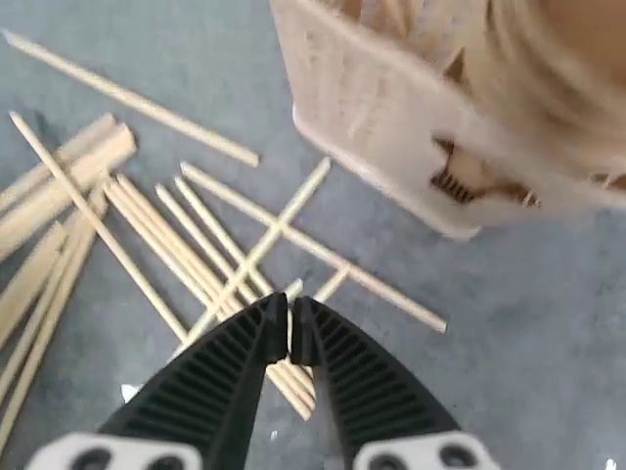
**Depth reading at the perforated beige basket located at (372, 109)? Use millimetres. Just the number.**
180

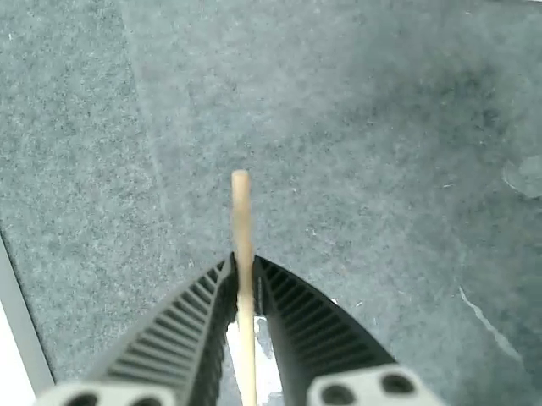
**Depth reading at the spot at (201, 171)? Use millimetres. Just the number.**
286

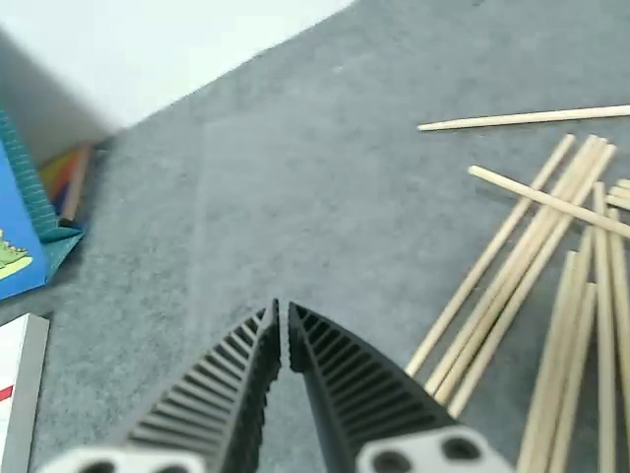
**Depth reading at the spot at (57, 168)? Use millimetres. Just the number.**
524

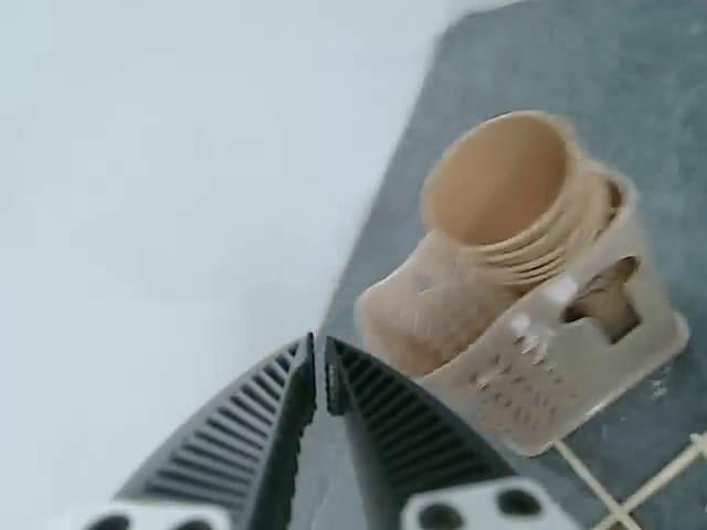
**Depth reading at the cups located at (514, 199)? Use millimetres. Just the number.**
273

